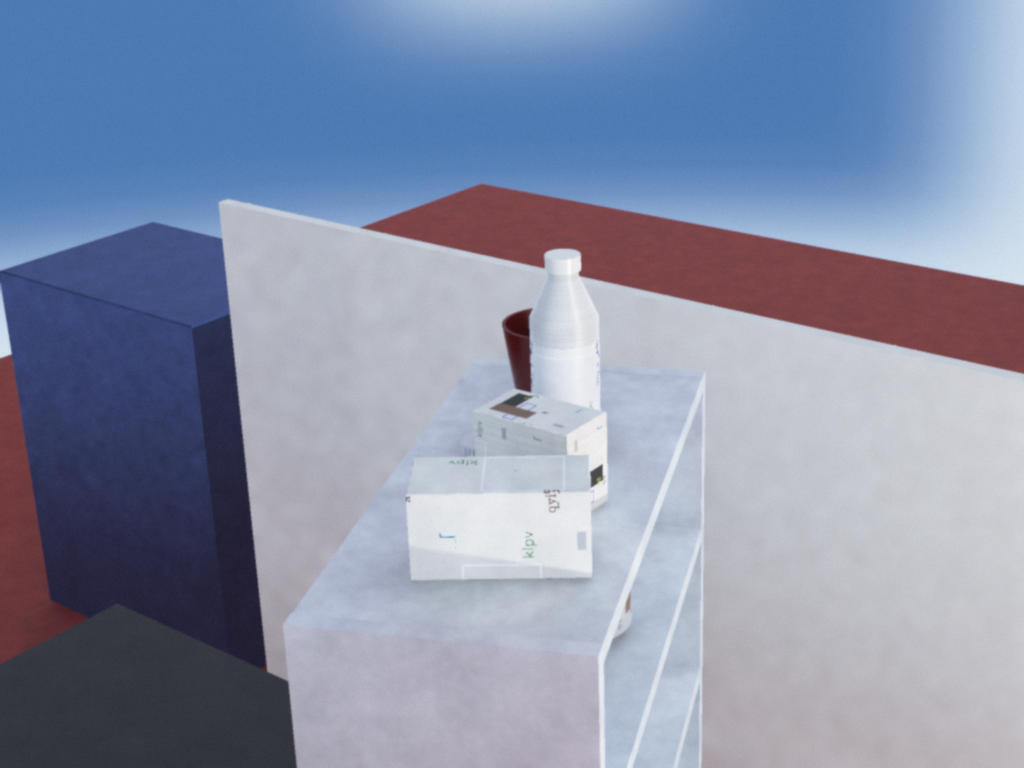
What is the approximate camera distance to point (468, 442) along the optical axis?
1.472m

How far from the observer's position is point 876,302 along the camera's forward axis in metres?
6.015

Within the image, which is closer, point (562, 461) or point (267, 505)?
point (562, 461)

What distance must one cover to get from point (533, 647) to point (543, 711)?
0.050 m

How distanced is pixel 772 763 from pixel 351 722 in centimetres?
115.0

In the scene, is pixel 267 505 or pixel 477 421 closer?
pixel 477 421

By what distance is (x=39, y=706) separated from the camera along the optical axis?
2.343m

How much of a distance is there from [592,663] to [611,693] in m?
0.259

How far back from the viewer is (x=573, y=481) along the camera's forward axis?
4.103ft

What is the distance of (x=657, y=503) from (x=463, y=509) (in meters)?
0.211

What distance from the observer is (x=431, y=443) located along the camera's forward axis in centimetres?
149.8

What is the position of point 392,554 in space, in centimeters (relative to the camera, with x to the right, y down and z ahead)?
(-9.3, 13.3, 130.7)

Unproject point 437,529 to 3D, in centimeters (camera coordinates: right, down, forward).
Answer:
(-5.5, 10.8, 124.9)

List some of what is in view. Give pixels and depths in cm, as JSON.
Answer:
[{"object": "box", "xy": [500, 517], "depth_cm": 124.4}]

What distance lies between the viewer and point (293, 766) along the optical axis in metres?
2.190

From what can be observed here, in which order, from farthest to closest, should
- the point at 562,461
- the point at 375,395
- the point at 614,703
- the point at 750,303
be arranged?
1. the point at 750,303
2. the point at 375,395
3. the point at 614,703
4. the point at 562,461

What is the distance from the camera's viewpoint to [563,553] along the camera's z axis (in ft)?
4.113

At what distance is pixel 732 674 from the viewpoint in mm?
2245
